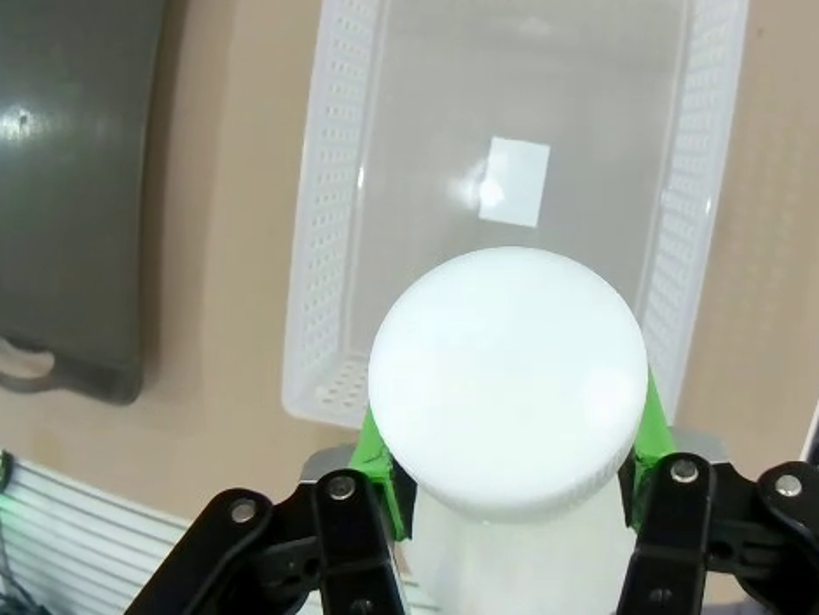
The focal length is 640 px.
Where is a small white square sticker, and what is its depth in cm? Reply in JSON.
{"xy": [516, 177], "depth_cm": 38.2}
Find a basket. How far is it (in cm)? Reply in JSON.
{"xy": [346, 131], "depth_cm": 35.1}
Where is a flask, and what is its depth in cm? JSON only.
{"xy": [509, 374], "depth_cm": 11.1}
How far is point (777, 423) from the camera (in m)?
0.41
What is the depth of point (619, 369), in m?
0.11
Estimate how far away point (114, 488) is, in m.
0.43
